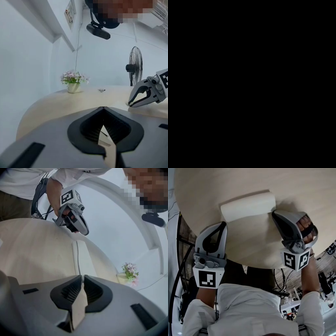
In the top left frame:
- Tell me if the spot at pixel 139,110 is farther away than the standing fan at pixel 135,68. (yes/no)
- No
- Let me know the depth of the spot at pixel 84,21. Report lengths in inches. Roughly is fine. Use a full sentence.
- The z-distance from the camera to the spot at pixel 84,21 is 53 inches.
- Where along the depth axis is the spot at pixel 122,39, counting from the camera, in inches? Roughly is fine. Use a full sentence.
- The spot at pixel 122,39 is at a depth of 50 inches.
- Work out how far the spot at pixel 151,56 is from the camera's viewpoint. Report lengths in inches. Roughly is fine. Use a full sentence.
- The distance between the lens and the spot at pixel 151,56 is 47 inches.
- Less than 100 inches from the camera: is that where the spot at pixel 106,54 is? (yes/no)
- Yes
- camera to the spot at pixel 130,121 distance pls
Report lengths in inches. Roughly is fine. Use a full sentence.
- From where the picture was taken, the spot at pixel 130,121 is about 2 inches away.
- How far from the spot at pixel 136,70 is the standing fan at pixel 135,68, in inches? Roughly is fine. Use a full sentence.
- In the real scene, the standing fan at pixel 135,68 and the spot at pixel 136,70 are separated by 2 inches, point to point.
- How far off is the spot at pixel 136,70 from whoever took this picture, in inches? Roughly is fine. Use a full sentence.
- The camera is separated from the spot at pixel 136,70 by 34 inches.
